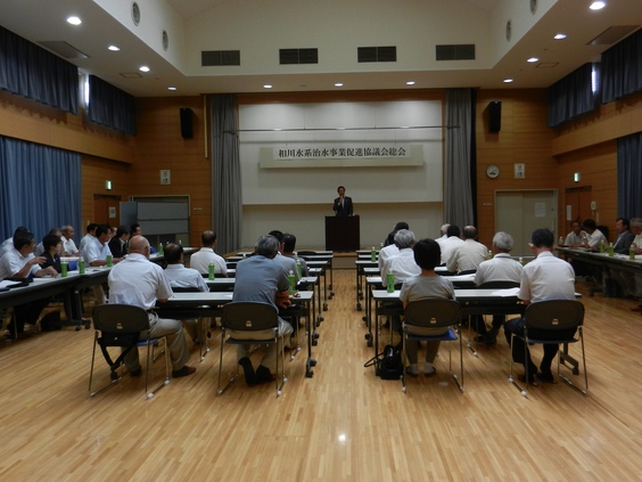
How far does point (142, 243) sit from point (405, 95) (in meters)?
10.4

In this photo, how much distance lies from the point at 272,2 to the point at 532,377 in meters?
10.3

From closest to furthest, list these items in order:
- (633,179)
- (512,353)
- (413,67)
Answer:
(512,353) → (633,179) → (413,67)

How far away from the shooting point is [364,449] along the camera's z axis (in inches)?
132

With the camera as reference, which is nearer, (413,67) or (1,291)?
(1,291)

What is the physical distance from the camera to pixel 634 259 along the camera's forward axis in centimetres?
727

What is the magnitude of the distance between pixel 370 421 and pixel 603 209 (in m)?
9.62

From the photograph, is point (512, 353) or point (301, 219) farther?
point (301, 219)

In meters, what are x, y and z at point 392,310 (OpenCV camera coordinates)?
(0.67, 0.65, 4.78)

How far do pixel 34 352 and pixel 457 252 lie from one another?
5212 millimetres

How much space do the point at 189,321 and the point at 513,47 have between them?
8.18 metres

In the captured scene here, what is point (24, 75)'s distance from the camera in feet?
30.3

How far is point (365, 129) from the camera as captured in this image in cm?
1358

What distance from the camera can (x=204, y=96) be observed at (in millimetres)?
13824

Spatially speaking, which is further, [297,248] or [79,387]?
[297,248]

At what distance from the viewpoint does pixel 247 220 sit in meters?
14.2

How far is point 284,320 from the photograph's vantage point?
188 inches

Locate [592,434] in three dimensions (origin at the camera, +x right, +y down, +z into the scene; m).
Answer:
(1.85, 1.32, 3.43)

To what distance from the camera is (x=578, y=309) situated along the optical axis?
159 inches

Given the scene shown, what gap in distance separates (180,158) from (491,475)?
1269cm

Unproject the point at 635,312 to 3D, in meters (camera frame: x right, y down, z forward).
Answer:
(4.55, 1.04, 7.24)

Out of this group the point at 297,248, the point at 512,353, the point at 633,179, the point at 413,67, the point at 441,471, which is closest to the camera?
the point at 441,471

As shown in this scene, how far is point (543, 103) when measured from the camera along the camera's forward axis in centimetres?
1346
